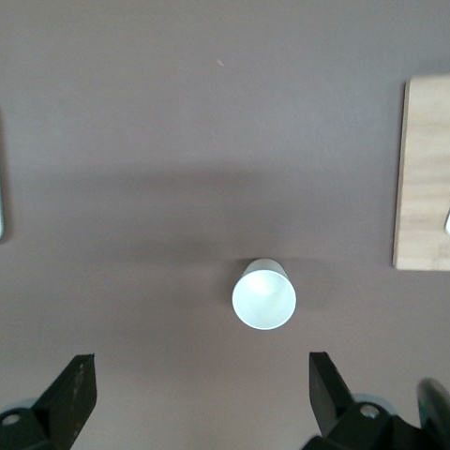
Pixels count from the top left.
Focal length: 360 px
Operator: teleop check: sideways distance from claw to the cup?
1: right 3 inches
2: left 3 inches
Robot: 1
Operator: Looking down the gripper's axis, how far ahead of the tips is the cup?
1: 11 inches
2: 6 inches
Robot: 1
